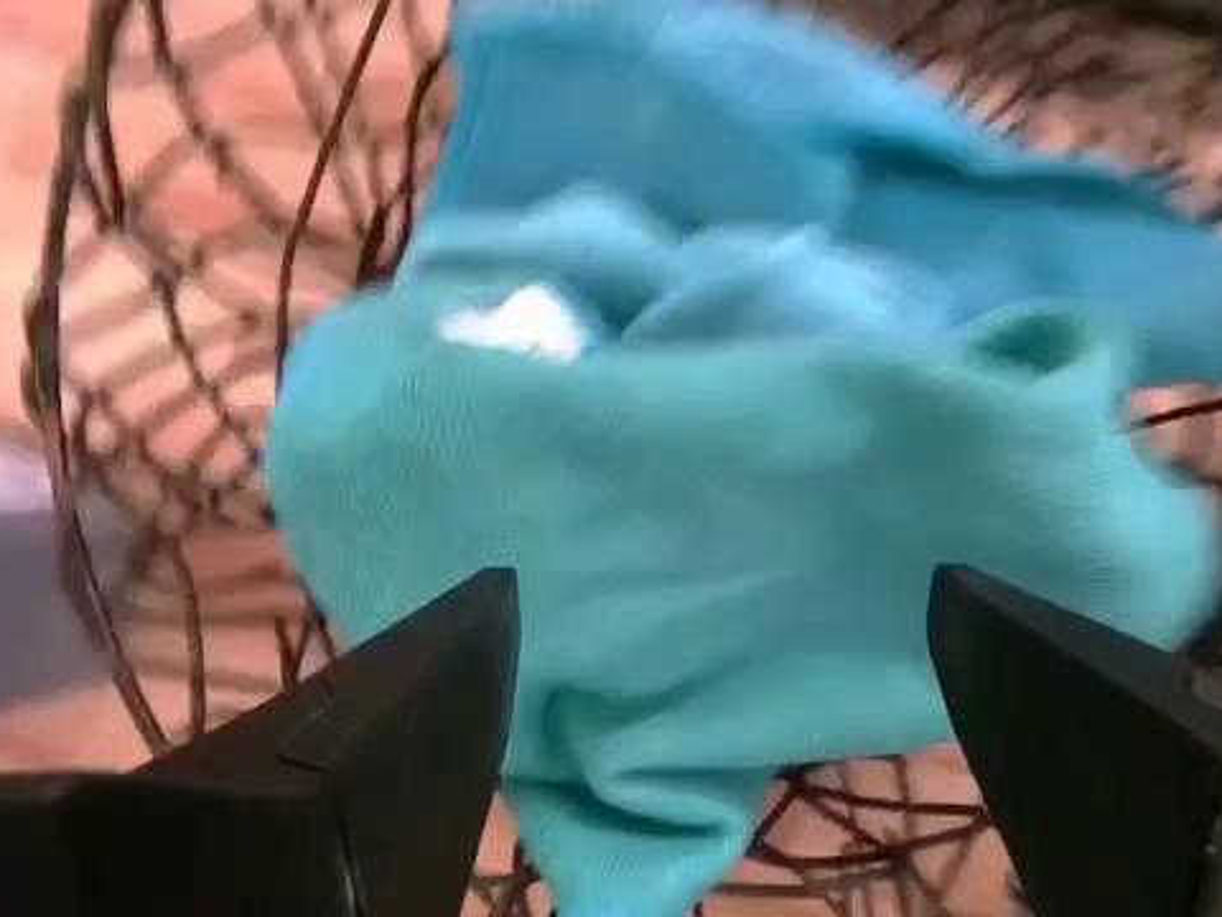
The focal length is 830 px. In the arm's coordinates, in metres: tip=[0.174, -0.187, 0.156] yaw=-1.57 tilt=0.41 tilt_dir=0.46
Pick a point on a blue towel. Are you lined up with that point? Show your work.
Blue towel: pixel (693, 434)
Where the gripper would land: (761, 557)
Gap right in the image ~ -0.012 m
Gap up in the image ~ 0.024 m
Image right, in the arm's axes = (cos(yaw), sin(yaw)) = (cos(-1.57), sin(-1.57)) = (0.001, -1.000)
Image up, in the arm's axes = (-sin(yaw), cos(yaw)) = (1.000, 0.001)
Move = gap right * image right + gap up * image up = -0.012 * (0.001, -1.000) + 0.024 * (1.000, 0.001) = (0.024, 0.012) m
New position = tip + move = (0.174, -0.187) + (0.024, 0.012) = (0.198, -0.175) m
Length of the move = sqrt(0.024**2 + 0.012**2) = 0.027 m
Lined up (within 0.02 m)? 0.027 >= 0.02, so no
